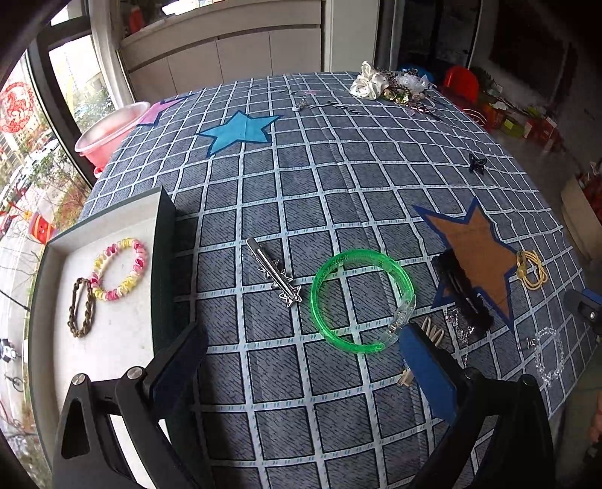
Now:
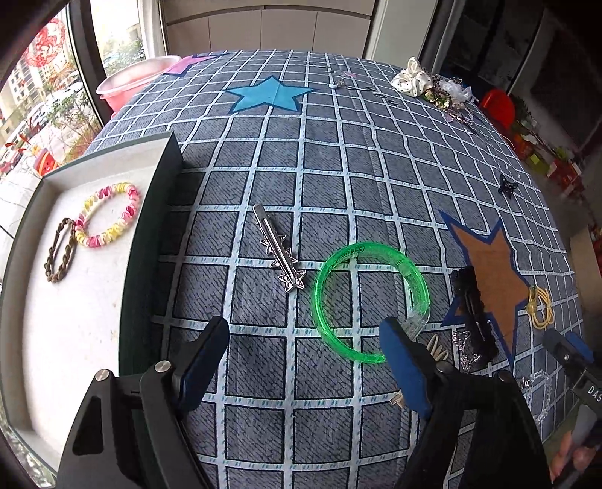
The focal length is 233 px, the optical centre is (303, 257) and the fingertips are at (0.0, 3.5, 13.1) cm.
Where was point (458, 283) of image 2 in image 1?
[440, 267]
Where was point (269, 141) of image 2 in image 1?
[248, 177]
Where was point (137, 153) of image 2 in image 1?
[133, 209]
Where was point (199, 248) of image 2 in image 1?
[207, 285]
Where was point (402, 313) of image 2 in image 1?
[393, 304]
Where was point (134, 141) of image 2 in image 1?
[128, 199]
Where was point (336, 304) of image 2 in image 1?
[332, 308]
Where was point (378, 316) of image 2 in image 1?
[371, 311]
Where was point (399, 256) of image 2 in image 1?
[380, 256]
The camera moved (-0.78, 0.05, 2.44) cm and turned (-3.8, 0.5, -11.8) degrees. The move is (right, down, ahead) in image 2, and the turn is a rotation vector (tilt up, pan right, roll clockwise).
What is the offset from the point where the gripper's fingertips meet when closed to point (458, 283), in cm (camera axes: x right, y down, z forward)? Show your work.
Same point in image 1: (440, 267)
Lens distortion: too large to triangulate
Estimated depth ≈ 14.6 cm
Right of the camera ≈ 11.6 cm
Down from the camera ≈ 2.0 cm
Offset = (right, down, depth) - fingertips = (11.6, 2.0, 14.6) - (0.0, 3.5, 13.1) = (11.6, -1.5, 1.5) cm
Would closing now pinch that exact spot? no
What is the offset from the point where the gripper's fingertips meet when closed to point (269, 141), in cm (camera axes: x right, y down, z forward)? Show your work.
Same point in image 1: (248, 177)
Lens distortion: too large to triangulate
Estimated depth ≈ 20.0 cm
Right of the camera ≈ -3.3 cm
Down from the camera ≈ -11.1 cm
Offset = (right, down, depth) - fingertips = (-3.3, -11.1, 20.0) - (0.0, 3.5, 13.1) = (-3.3, -14.6, 6.9) cm
Would closing now pinch that exact spot? no
